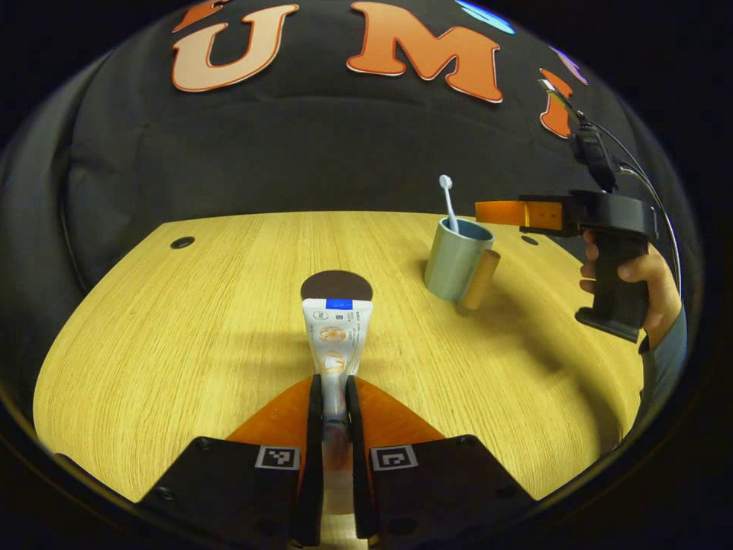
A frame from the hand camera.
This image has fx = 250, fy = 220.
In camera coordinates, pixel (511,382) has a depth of 247 mm.
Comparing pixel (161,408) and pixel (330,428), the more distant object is pixel (161,408).
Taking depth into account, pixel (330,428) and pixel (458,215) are 655 mm apart.
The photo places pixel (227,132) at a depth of 382 mm.
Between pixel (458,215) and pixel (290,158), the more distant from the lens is pixel (458,215).
